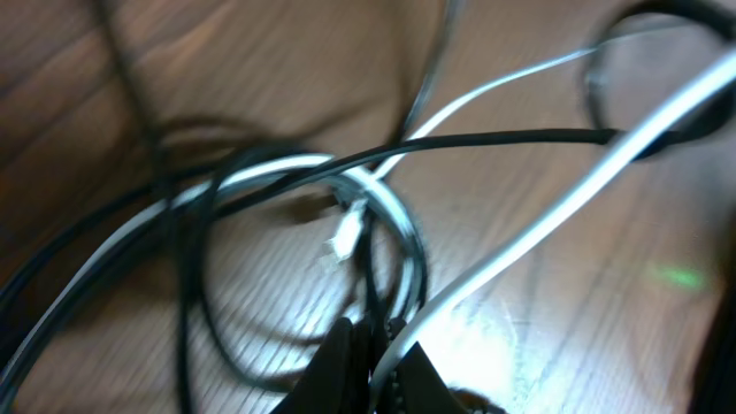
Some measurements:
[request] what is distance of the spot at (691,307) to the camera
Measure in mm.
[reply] 267 millimeters, roughly.
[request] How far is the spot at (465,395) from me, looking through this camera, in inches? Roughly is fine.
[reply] The depth is 7 inches.
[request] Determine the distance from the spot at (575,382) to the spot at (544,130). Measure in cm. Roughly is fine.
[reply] approx 15 centimeters
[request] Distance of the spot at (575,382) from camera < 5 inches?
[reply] No.
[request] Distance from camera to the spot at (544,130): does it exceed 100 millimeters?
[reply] Yes.
